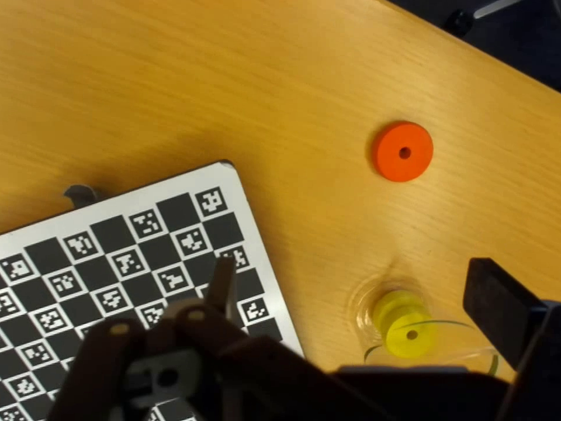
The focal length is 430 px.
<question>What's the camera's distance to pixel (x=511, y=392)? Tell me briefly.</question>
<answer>Approximately 0.080 m.</answer>
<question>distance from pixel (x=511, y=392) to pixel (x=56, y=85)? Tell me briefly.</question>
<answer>approx 0.253 m</answer>
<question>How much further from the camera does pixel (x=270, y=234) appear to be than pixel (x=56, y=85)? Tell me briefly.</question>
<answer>That's about 0.042 m.</answer>
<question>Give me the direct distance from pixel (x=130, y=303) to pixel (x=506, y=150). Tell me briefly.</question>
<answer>Around 0.259 m.</answer>
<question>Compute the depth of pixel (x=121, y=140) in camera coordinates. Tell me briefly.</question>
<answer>I'd say 0.251 m.</answer>
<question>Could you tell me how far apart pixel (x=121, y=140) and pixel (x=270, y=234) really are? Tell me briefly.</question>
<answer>~0.108 m</answer>
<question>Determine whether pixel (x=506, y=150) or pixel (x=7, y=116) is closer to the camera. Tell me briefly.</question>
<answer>The closer one is pixel (x=7, y=116).</answer>
